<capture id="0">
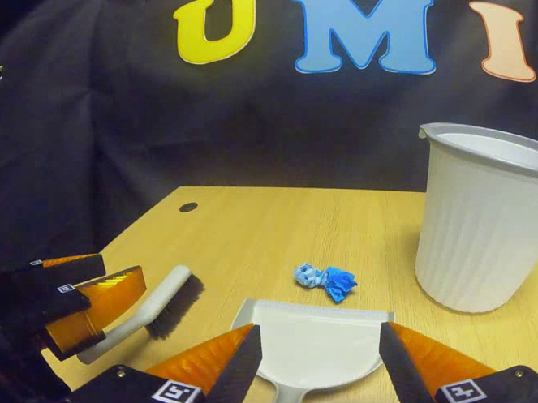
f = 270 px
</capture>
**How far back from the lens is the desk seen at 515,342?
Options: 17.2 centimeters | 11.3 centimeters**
17.2 centimeters

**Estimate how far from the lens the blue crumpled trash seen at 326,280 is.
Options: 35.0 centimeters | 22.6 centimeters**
35.0 centimeters

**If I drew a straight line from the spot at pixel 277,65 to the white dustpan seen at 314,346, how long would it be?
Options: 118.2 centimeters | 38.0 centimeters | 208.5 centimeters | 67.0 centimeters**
67.0 centimeters

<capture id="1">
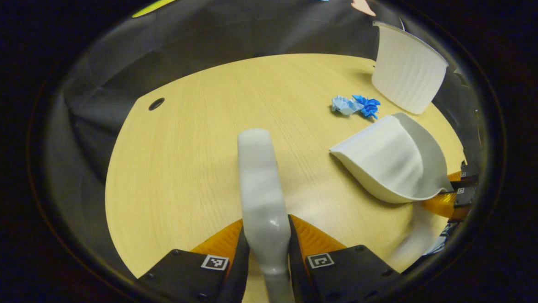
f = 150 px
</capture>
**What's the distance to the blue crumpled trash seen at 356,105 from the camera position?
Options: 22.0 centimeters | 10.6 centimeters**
22.0 centimeters

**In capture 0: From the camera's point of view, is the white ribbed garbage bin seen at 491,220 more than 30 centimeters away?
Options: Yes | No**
No

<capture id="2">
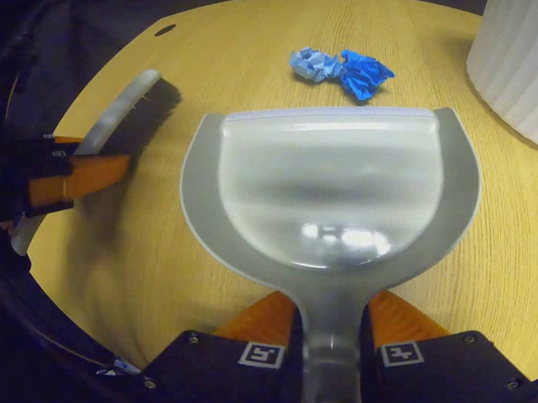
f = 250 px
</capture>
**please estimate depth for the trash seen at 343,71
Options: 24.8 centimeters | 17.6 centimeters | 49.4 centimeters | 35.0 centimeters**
17.6 centimeters

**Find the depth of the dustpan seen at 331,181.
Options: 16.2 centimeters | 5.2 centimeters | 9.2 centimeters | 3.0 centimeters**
16.2 centimeters

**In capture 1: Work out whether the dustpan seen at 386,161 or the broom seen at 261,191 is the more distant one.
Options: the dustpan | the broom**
the dustpan

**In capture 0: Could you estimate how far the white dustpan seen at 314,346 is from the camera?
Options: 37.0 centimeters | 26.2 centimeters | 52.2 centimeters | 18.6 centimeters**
26.2 centimeters

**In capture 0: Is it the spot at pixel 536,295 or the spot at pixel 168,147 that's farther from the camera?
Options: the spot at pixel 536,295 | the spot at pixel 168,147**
the spot at pixel 168,147

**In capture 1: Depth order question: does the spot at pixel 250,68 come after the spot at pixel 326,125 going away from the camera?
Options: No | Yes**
Yes

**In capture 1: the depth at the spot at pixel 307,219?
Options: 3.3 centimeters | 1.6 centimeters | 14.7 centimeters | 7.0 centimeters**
14.7 centimeters

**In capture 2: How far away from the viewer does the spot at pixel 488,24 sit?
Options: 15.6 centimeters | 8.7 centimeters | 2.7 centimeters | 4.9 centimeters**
8.7 centimeters

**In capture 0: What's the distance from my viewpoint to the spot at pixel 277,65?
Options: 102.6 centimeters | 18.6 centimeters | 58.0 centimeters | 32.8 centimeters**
58.0 centimeters

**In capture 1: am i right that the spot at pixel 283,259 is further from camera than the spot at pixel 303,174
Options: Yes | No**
No

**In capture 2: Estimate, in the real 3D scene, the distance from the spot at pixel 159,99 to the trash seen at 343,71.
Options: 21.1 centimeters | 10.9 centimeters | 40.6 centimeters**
21.1 centimeters

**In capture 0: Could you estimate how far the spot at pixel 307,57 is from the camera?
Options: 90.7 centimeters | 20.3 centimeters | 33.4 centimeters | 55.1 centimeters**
55.1 centimeters

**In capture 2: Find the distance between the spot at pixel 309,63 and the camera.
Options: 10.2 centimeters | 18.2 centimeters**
18.2 centimeters

